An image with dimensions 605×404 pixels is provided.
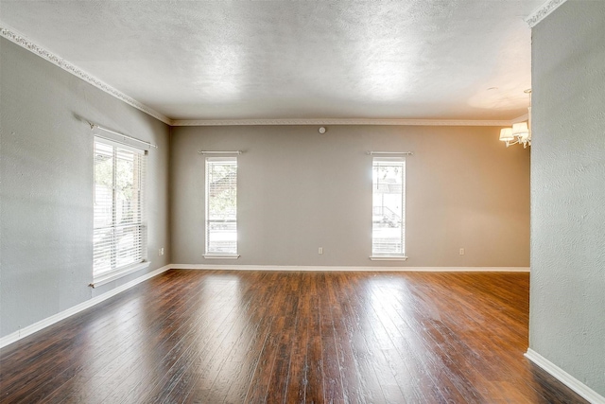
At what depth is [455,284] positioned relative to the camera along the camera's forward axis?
4.60 metres

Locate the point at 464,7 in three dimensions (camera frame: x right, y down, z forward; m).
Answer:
(1.26, -1.52, 2.25)

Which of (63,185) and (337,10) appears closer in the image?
(337,10)

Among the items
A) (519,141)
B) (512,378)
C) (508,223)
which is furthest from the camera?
(508,223)

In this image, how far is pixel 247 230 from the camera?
553 cm

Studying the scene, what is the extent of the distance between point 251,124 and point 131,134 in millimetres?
2028

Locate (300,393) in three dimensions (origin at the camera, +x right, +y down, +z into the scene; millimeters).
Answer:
(-16, 1277, 1936)

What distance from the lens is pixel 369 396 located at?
1911mm

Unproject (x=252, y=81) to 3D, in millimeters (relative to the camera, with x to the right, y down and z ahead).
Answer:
(-634, -1533, 3695)

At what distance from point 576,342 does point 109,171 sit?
5183 mm

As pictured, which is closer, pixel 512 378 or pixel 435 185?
pixel 512 378

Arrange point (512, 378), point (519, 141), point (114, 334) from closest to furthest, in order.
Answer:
1. point (512, 378)
2. point (114, 334)
3. point (519, 141)

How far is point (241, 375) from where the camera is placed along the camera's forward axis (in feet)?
7.03

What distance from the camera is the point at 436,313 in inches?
133

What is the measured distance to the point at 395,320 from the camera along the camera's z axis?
3.17 m

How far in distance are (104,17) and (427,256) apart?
222 inches

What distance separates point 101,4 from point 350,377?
11.2 feet

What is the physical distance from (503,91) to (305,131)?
10.2 ft

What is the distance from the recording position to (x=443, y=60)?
3.11m

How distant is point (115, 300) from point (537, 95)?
510 cm

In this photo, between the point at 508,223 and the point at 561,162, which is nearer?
the point at 561,162

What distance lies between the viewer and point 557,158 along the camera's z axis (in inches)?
85.2

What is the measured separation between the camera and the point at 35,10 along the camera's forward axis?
2.33 meters
